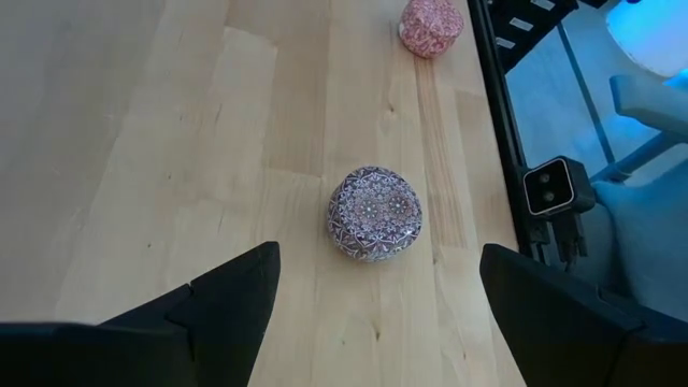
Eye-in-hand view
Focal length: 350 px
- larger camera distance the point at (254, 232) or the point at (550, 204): The point at (550, 204)
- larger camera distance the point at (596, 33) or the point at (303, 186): The point at (596, 33)
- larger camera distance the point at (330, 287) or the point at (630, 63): The point at (630, 63)
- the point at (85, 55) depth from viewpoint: 24.7 cm
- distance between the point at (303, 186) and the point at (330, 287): 7.8 cm
